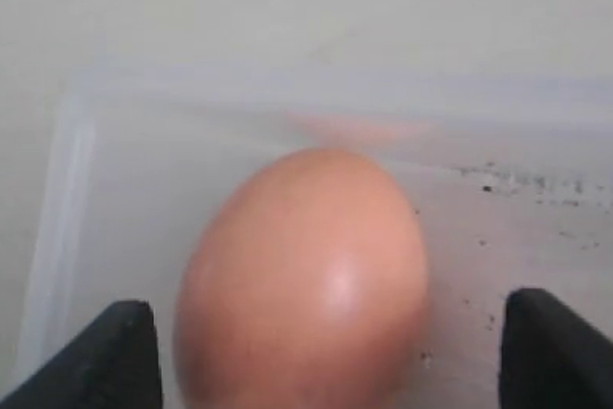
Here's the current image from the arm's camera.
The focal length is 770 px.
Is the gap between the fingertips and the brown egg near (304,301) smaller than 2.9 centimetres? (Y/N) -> Y.
